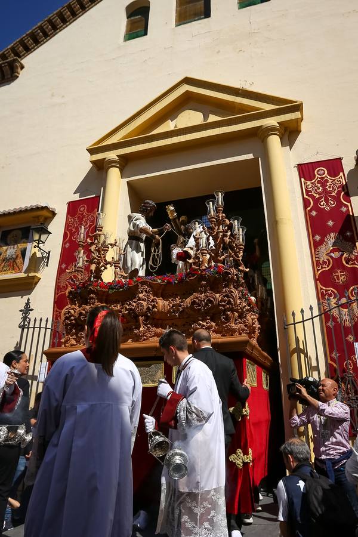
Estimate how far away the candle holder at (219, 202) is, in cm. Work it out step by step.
Edge pixels: (219, 190), (220, 212)
True size ≈ 35.0 cm
Apparent size = √((220 - 219)² + (212 - 190)²) = 22 px
Focal length ≈ 390 px
Depth = focal length · true size / apparent size = 390 · 35.0 / 22 = 620.5 cm
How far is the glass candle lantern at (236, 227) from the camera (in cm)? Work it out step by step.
Edge pixels: (236, 216), (234, 235)
True size ≈ 30.6 cm
Apparent size = √((236 - 234)² + (235 - 216)²) = 19 px
Depth = focal length · true size / apparent size = 390 · 30.6 / 19 = 628.1 cm
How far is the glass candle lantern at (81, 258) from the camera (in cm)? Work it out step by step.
Edge pixels: (81, 249), (80, 268)
True size ≈ 34.3 cm
Apparent size = √((81 - 80)² + (268 - 249)²) = 19 px
Depth = focal length · true size / apparent size = 390 · 34.3 / 19 = 704.1 cm
